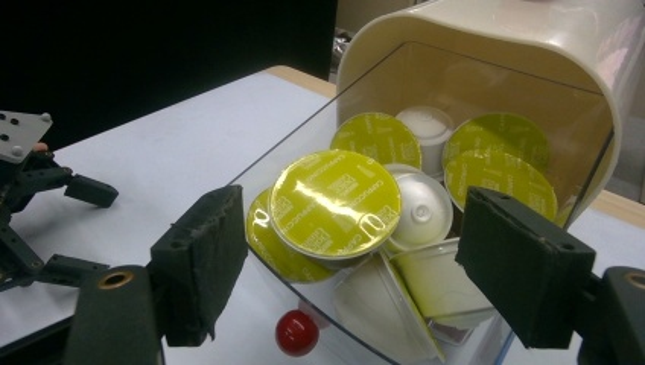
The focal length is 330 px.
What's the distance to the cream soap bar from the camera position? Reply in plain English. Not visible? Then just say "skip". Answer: skip
closer one? the surface at [517, 300] / the small red knob
Reply in plain English. Not visible? Then just say "skip". Answer: The closer one is the surface at [517, 300].
Locate the foremost foil-lidded capsule with one point. Not visible? Then just say "skip". Answer: [335, 204]
Depth of the surface at [184, 239] from the viewer? Reply in plain English. Answer: Looks like 6.8cm.
